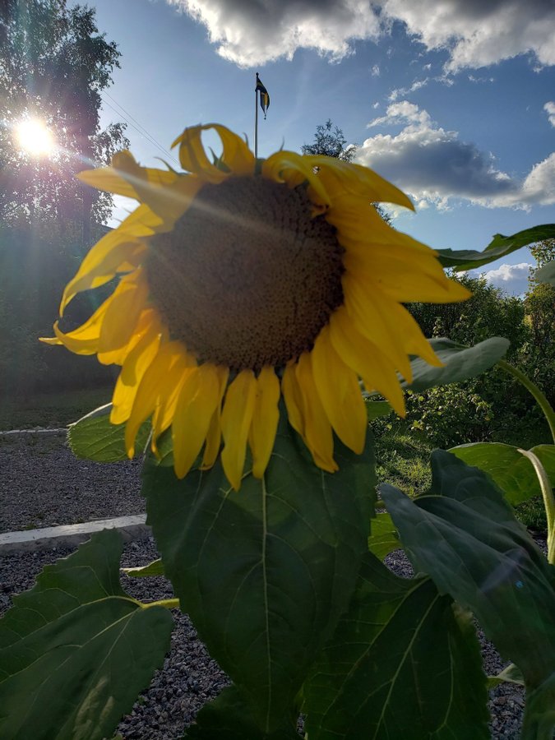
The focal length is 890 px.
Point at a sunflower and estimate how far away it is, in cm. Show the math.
Pixel: (252, 302)
Opposite edges: (64, 298), (462, 298)
Apparent span = 462 - 64 = 398 px
Real span ≈ 26.7 cm
Depth = focal length * real span / apparent span = 890 * 26.7 / 398 = 59.7 cm
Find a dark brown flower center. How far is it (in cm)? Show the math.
Pixel: (247, 274)
Opposite edges: (169, 326), (326, 221)
Apparent span = sqrt((326 - 169)^2 + (326 - 221)^2) = 189 px
Real span ≈ 12.6 cm
Depth = focal length * real span / apparent span = 890 * 12.6 / 189 = 59.3 cm
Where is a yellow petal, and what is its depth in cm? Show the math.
Pixel: (339, 393)
Opposite edges: (319, 334), (360, 452)
Apparent span = sqrt((360 - 319)^2 + (452 - 334)^2) = 125 px
Real span ≈ 8.2 cm
Depth = focal length * real span / apparent span = 890 * 8.2 / 125 = 58.4 cm
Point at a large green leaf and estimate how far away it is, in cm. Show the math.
Pixel: (264, 561)
Opposite edges: (259, 727), (281, 416)
Apparent span = sqrt((281 - 259)^2 + (727 - 416)^2) = 312 px
Real span ≈ 18.7 cm
Depth = focal length * real span / apparent span = 890 * 18.7 / 312 = 53.3 cm
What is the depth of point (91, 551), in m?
0.812
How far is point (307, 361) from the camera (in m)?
0.614
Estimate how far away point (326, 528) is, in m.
0.533
